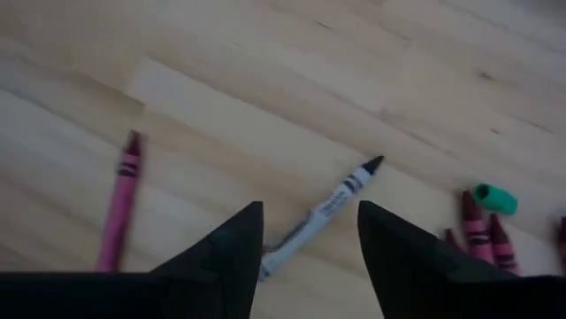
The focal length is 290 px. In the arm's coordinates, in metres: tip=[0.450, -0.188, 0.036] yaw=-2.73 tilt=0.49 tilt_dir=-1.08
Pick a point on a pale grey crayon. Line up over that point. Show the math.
Pale grey crayon: at (320, 215)
Where the gripper would land: (309, 207)
Error right in the picture ≈ 0.006 m
Error up in the picture ≈ -0.005 m
Picture right, in the arm's axes = (cos(yaw), sin(yaw)) = (cos(-2.73), sin(-2.73)) = (-0.916, -0.400)
Picture up, in the arm's axes = (-sin(yaw), cos(yaw)) = (0.400, -0.916)
Move = error right × picture right + error up × picture up = 0.006 × (-0.916, -0.400) + (-0.005) × (0.400, -0.916) = (-0.007, 0.002) m
Target = tip + move = (0.450, -0.188) + (-0.007, 0.002) = (0.443, -0.186) m
Length of the move = √((-0.007)² + 0.002²) = 0.007 m
Lined up to begin with (within 0.02 m)? 0.007 < 0.02, so yes
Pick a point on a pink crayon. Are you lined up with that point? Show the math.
Pink crayon: at (118, 206)
Where the gripper would land: (309, 207)
Error right in the picture ≈ -0.096 m
Error up in the picture ≈ 0.000 m
Picture right, in the arm's axes = (cos(yaw), sin(yaw)) = (cos(-2.73), sin(-2.73)) = (-0.916, -0.400)
Picture up, in the arm's axes = (-sin(yaw), cos(yaw)) = (0.400, -0.916)
Move = error right × picture right + error up × picture up = -0.096 × (-0.916, -0.400) + 0.000 × (0.400, -0.916) = (0.088, 0.038) m
Target = tip + move = (0.450, -0.188) + (0.088, 0.038) = (0.538, -0.150) m
Length of the move = √(0.088² + 0.038²) = 0.096 m
Lined up (within 0.02 m)? 0.096 ≥ 0.02, so no
